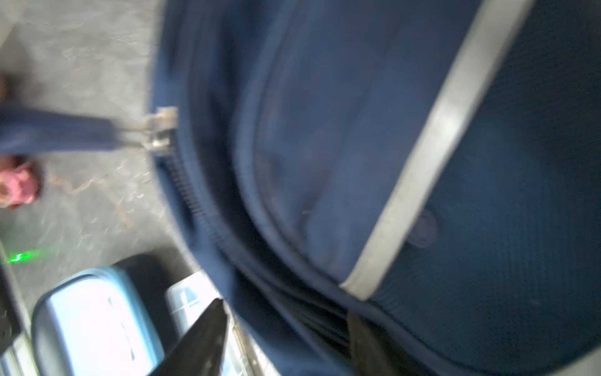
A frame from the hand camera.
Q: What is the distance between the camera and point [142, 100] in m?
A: 0.223 metres.
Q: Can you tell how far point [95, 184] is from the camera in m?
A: 0.233 metres.
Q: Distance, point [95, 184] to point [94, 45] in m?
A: 0.155 metres.
